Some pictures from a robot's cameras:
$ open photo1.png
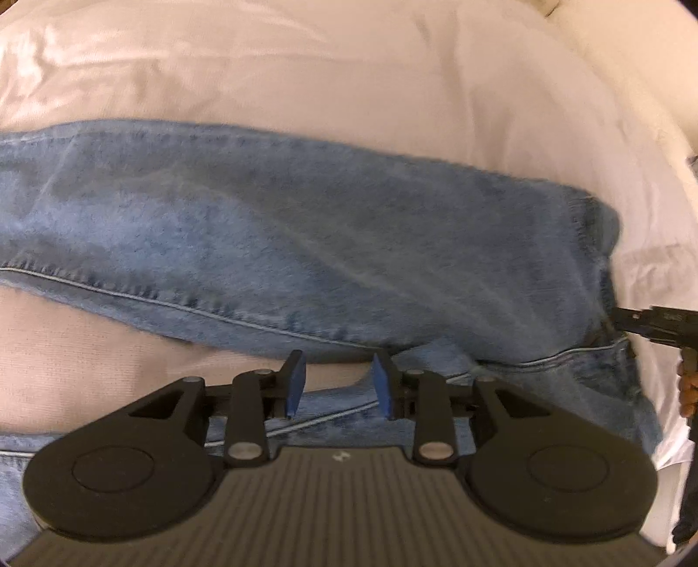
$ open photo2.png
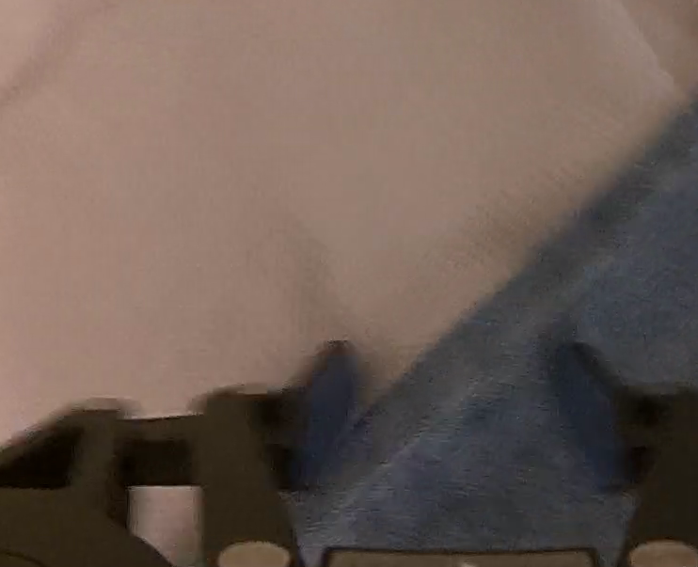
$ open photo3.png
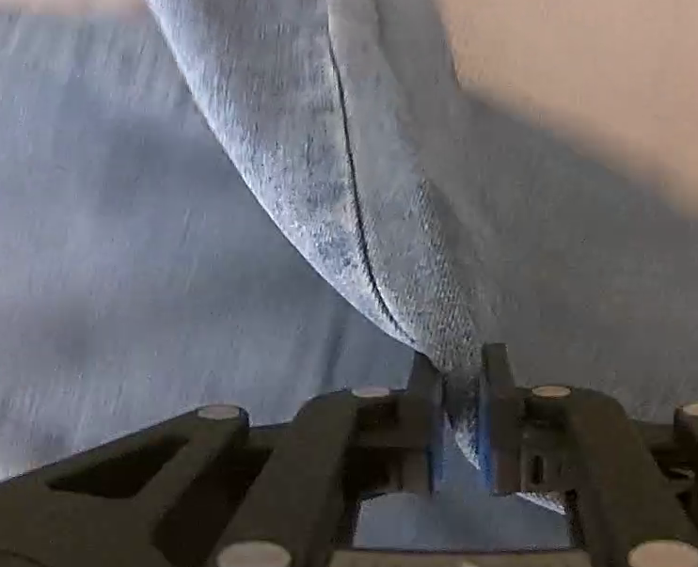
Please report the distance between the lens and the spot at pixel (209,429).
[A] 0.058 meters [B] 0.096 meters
[B] 0.096 meters
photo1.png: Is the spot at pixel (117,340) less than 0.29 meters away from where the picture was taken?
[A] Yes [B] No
[A] Yes
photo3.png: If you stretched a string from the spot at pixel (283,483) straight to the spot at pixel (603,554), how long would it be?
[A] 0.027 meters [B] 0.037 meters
[B] 0.037 meters
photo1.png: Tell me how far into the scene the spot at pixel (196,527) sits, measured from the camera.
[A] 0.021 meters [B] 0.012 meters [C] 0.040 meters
[C] 0.040 meters
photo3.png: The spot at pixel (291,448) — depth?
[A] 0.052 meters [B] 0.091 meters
[B] 0.091 meters
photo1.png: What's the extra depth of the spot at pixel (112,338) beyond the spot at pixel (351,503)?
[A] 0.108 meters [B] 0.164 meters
[A] 0.108 meters
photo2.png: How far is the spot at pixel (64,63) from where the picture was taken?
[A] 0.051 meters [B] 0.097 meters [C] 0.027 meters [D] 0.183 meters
[D] 0.183 meters
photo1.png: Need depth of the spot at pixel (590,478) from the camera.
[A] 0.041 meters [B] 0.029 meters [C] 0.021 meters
[A] 0.041 meters
